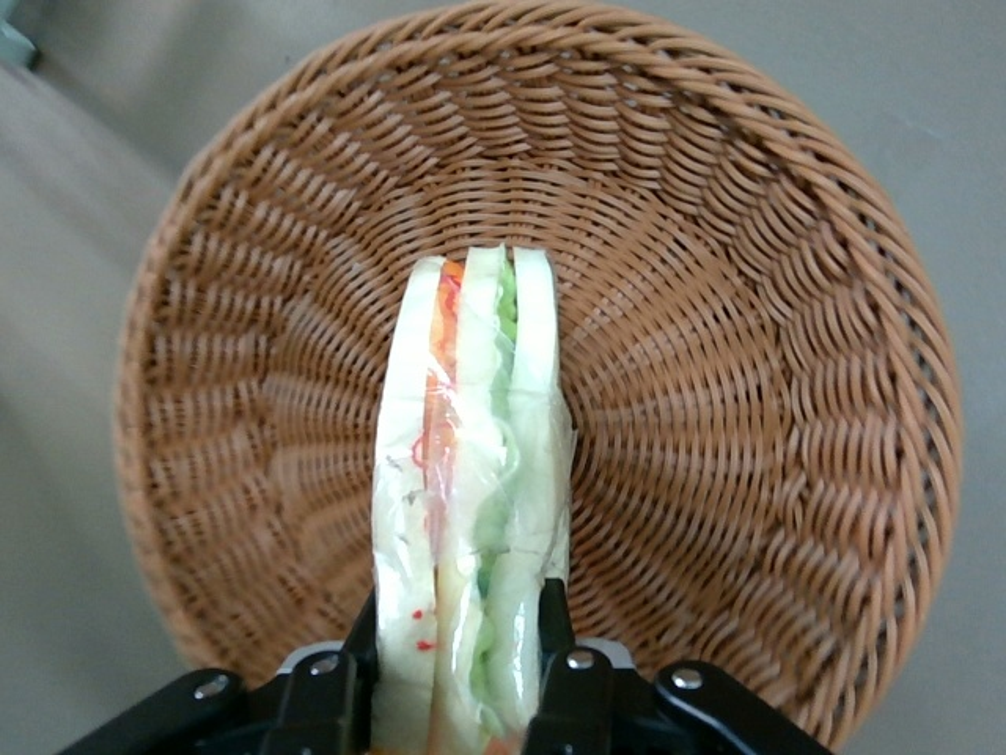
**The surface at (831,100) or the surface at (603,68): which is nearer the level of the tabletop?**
The surface at (831,100)

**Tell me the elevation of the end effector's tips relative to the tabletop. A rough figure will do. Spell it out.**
One hundred two millimetres

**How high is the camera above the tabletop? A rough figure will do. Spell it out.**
Two hundred fifty-six millimetres

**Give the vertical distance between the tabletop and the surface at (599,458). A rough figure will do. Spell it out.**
Sixteen millimetres

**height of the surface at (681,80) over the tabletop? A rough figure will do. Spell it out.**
Fifty-nine millimetres

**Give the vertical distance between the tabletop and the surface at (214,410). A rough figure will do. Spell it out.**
Thirty-one millimetres

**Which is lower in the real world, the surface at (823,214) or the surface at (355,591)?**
The surface at (355,591)

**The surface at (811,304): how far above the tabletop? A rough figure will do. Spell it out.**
Thirty-five millimetres

